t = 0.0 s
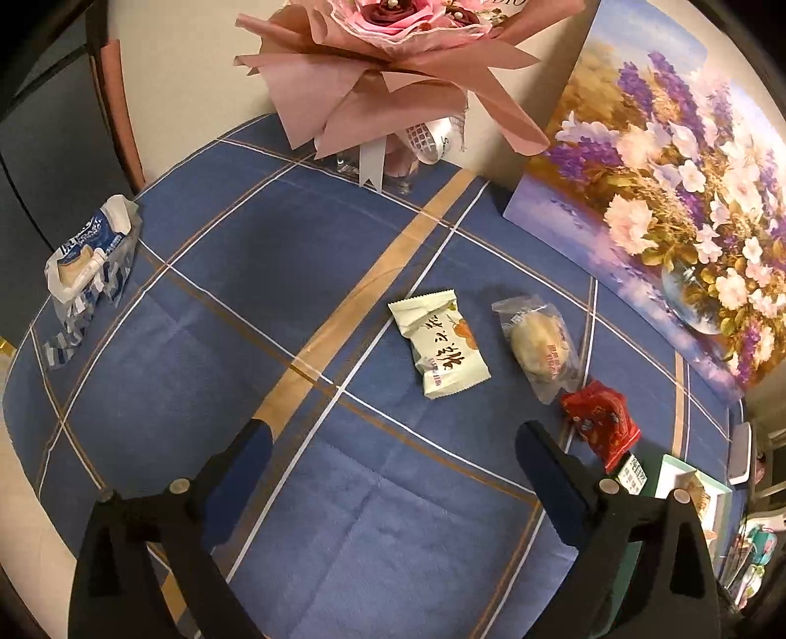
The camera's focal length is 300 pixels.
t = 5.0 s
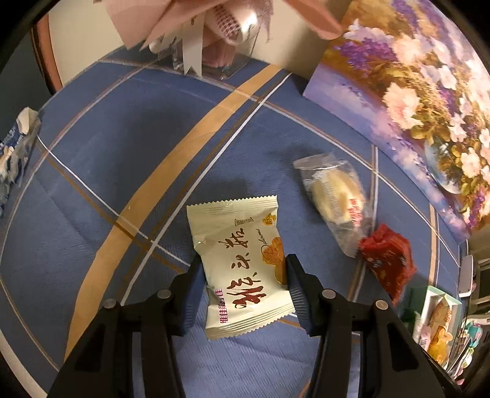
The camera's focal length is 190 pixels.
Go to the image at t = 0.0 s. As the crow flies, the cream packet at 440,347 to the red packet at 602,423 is 16cm.
